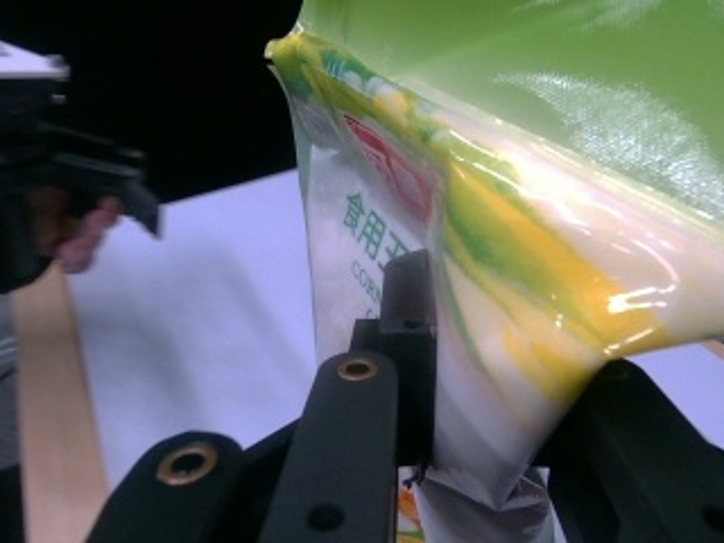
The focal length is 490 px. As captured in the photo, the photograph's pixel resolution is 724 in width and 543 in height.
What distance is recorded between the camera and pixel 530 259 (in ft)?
0.23

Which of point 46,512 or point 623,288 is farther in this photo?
point 46,512

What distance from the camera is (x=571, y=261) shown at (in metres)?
0.07

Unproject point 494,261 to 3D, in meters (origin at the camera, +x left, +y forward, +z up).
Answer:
(-0.020, 0.073, 0.002)

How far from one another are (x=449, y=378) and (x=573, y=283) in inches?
0.96

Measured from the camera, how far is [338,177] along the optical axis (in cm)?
14.4

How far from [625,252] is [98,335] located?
52.6cm

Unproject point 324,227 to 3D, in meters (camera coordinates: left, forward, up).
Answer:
(0.011, 0.155, 0.014)

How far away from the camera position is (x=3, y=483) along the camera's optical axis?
1.402 feet

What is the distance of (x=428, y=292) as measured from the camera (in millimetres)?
91

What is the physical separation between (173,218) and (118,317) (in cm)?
18.2

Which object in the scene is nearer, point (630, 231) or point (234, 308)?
point (630, 231)

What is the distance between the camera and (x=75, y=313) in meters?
0.55

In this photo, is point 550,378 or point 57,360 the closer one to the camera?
point 550,378

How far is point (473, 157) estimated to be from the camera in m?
0.08

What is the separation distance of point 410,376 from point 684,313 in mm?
42

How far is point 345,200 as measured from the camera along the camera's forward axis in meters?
0.14

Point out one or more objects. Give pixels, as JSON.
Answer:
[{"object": "bag", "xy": [605, 170]}]
